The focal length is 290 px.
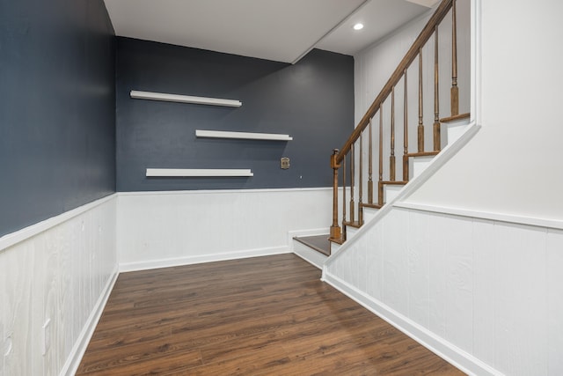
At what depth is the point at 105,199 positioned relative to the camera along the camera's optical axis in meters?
2.37

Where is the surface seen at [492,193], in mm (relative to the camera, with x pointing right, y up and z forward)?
(1051, -26, 1446)

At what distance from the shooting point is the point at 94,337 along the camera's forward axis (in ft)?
6.14

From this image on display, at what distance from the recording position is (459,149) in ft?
5.25

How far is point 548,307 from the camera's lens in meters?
1.24

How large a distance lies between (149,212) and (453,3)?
10.5ft

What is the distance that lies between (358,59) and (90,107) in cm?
349

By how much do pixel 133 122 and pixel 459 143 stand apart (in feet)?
10.1

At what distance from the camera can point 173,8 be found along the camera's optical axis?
8.39 feet

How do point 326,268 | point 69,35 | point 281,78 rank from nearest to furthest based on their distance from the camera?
point 69,35 → point 326,268 → point 281,78

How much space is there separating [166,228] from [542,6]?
3.41 metres

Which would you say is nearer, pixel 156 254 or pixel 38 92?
pixel 38 92

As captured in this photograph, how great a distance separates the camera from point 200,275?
3025 mm

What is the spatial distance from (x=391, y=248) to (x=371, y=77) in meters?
2.71

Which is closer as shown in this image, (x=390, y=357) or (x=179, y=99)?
(x=390, y=357)

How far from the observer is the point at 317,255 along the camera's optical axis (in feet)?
10.6

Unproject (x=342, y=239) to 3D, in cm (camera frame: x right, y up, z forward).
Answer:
(57, -48, 270)

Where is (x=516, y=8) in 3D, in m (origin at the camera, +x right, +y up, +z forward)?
(1.09, 0.83, 1.35)

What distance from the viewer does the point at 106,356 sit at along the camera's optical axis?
5.57ft

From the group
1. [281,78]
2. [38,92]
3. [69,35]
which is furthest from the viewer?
[281,78]

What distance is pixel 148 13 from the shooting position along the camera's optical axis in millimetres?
2645

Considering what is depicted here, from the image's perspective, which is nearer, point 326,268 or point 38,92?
point 38,92

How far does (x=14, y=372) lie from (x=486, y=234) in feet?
6.59
